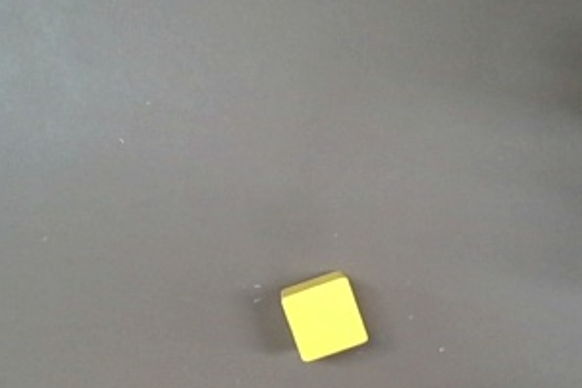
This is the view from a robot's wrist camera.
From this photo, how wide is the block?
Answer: 2.1 in.
